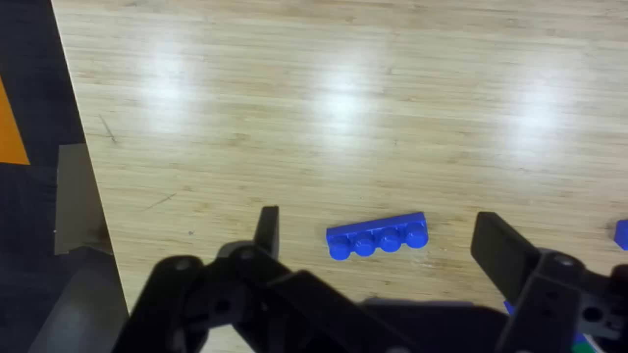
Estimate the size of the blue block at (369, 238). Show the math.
Physical span ≈ 12.4 cm
Edge pixels: (328, 246), (427, 228)
Span in the image = √((427 - 328)² + (246 - 228)²) = 101 px
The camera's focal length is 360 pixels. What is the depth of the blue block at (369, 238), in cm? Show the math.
Depth = focal length × physical span / span in the image = 360 × 12.4 / 101 = 44.2 cm
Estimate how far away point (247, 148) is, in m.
0.44
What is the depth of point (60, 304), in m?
1.09
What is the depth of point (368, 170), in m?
0.44
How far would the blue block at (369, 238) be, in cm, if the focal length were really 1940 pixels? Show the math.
Depth = focal length × physical span / span in the image = 1940 × 12.4 / 101 = 238.2 cm
